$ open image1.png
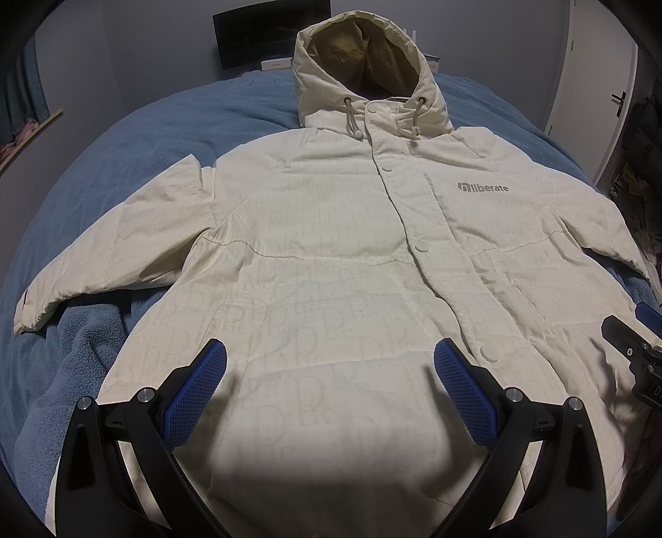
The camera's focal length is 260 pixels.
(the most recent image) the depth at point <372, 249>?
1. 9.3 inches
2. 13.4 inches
1.
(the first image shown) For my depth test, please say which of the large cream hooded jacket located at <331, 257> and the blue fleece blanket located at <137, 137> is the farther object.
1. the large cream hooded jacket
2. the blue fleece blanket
2.
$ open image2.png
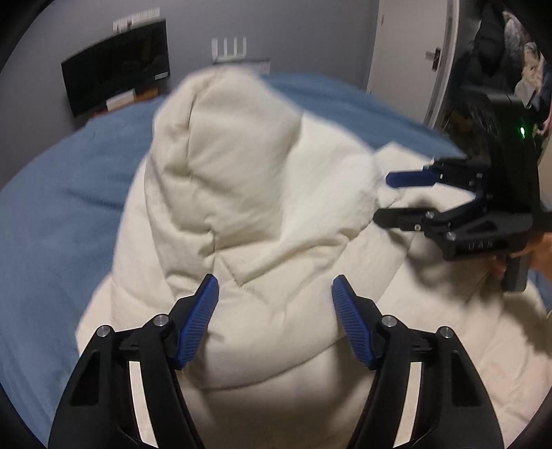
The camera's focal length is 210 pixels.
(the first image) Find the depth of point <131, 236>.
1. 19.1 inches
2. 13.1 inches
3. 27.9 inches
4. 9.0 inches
4.
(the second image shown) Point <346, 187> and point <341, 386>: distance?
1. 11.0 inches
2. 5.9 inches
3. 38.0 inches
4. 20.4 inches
2.
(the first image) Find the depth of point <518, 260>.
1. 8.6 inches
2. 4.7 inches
1.
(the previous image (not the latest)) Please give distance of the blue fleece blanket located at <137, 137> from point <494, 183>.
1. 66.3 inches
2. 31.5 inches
2.
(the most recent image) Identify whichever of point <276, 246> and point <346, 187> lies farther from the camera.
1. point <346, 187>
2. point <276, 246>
1.
